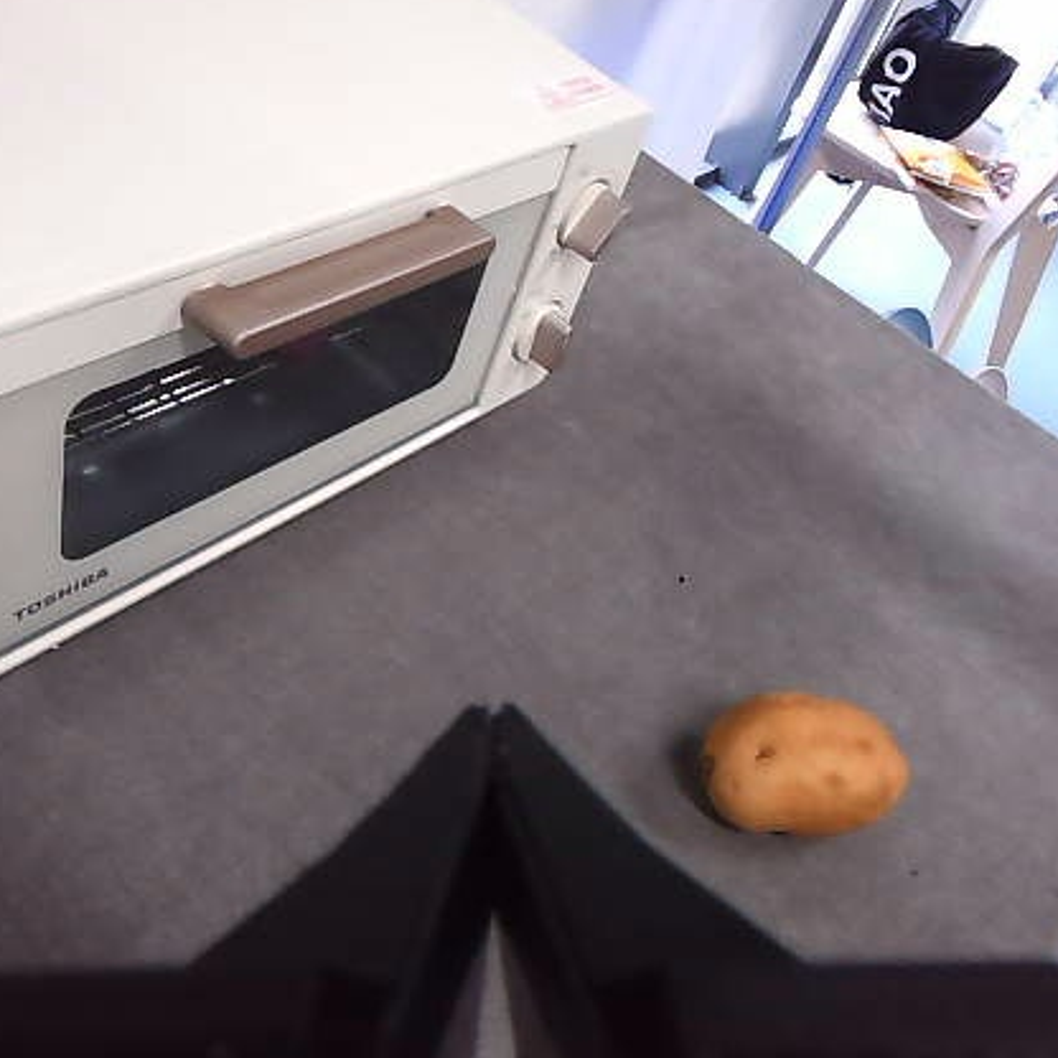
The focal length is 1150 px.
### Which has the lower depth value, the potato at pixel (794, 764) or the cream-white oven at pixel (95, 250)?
cream-white oven

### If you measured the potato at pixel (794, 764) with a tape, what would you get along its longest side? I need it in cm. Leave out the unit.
9.1

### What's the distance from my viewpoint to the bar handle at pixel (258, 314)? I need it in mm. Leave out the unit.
388

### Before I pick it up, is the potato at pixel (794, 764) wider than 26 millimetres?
yes

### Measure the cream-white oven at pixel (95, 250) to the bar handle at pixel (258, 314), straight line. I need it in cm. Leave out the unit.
5.4

